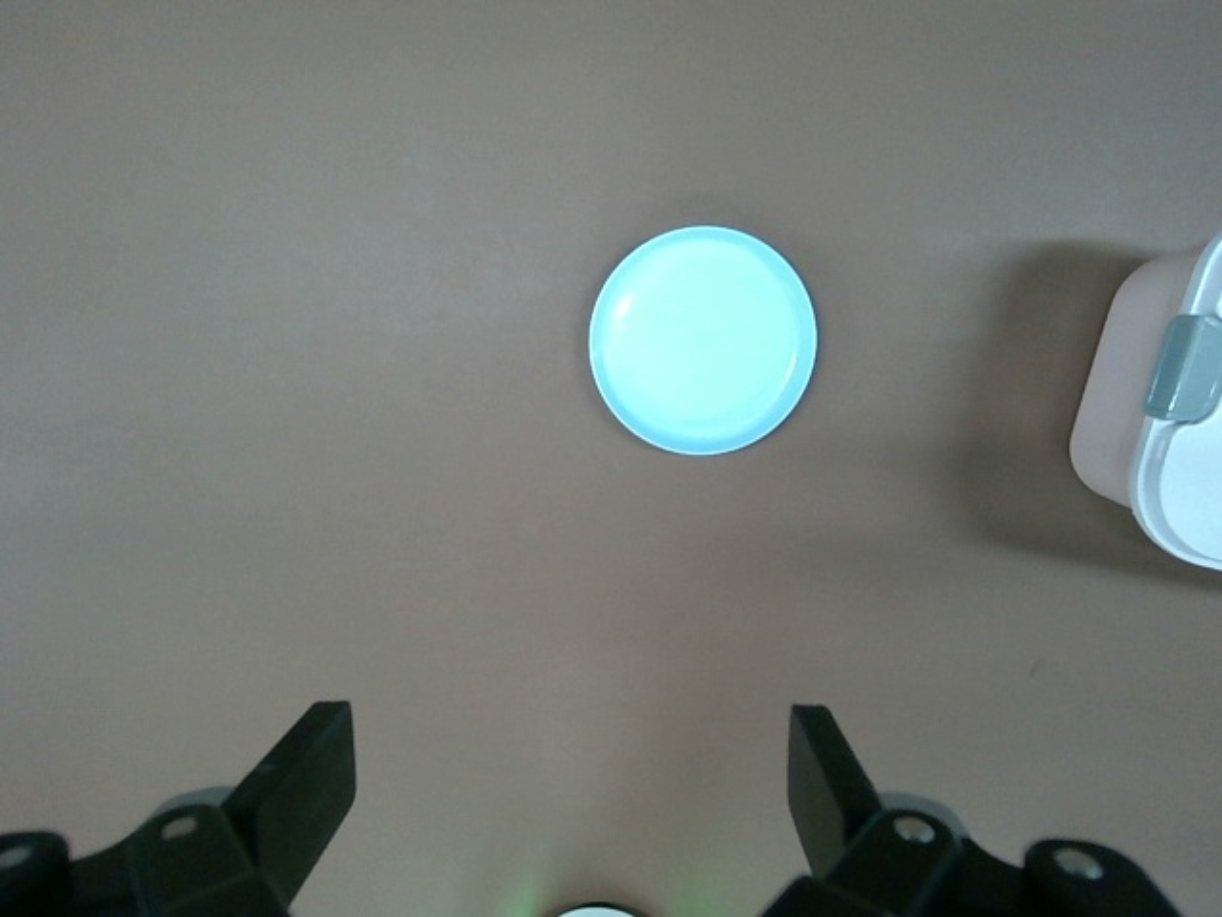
| breadth of the light blue plate at x=701, y=325 | 18.4 centimetres |
| estimated depth of the light blue plate at x=701, y=325 | 61.6 centimetres |
